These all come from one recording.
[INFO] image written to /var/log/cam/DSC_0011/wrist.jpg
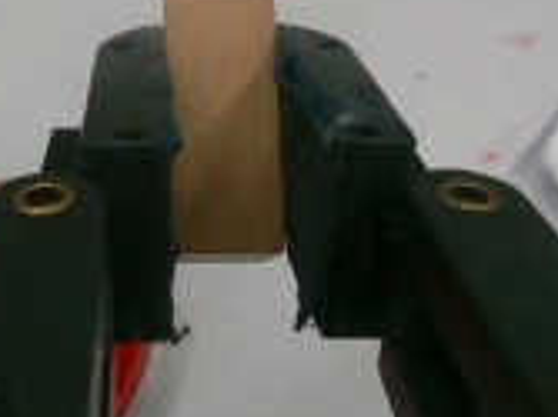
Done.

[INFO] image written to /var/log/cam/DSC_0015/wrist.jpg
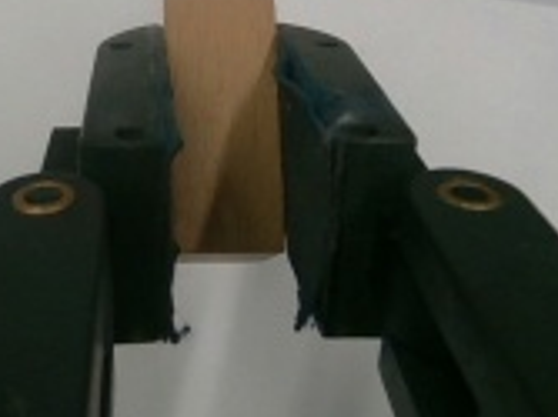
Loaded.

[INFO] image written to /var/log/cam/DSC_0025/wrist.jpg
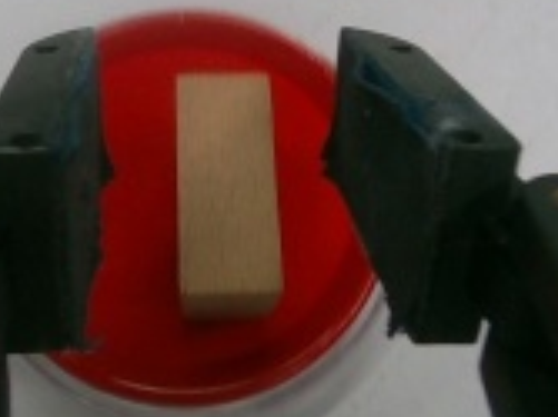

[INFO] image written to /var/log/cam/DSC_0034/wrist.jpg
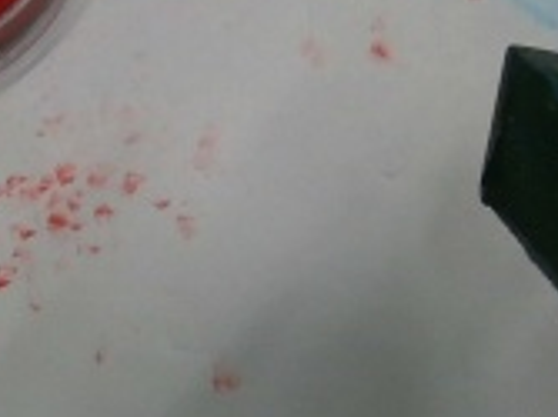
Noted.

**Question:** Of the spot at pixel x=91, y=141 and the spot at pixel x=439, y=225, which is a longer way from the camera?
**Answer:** The spot at pixel x=91, y=141, by depth.

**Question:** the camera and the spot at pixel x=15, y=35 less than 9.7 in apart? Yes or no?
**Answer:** yes

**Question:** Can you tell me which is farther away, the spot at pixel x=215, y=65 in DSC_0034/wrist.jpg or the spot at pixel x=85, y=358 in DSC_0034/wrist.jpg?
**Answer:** I think the spot at pixel x=215, y=65 in DSC_0034/wrist.jpg.

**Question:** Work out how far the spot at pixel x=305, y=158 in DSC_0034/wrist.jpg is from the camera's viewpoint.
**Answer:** Looks like 5.7 in.

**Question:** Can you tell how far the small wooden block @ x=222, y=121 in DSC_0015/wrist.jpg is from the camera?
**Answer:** About 4.1 in.

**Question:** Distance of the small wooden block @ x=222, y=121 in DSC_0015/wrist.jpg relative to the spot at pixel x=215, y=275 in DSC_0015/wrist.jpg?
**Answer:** 1.9 in

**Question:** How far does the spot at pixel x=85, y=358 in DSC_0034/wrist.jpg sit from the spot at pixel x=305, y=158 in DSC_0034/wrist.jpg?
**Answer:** They're about 2.2 in apart.

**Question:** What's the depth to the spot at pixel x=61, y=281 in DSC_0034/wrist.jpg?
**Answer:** Around 5.6 in.

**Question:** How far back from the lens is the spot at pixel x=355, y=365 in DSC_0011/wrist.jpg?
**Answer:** Its depth is about 7.7 in.

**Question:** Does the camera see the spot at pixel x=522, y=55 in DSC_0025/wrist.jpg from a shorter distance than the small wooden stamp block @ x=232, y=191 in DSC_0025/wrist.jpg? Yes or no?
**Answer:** no

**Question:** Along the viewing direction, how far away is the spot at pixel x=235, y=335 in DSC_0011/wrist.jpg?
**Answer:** 7.7 in, roughly.

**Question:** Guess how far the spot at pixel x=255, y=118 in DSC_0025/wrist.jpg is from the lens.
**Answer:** The depth is 4.5 in.

